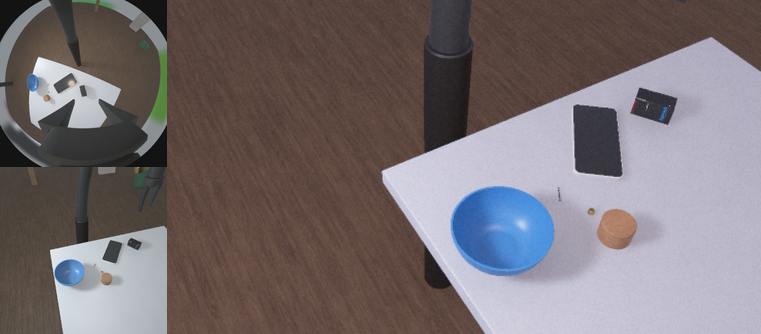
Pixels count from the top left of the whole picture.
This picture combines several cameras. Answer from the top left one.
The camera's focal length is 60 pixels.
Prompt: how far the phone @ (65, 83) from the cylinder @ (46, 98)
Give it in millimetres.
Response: Approximately 177 millimetres.

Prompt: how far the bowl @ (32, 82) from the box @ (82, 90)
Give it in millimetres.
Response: Approximately 427 millimetres.

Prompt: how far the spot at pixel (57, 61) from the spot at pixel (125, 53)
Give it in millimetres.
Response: Approximately 1725 millimetres.

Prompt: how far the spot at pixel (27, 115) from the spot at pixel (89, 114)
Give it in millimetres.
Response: Approximately 2622 millimetres.

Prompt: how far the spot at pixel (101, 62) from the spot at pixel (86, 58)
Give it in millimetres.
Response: Approximately 334 millimetres.

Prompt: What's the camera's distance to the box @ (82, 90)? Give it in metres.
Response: Depth: 0.334 metres.

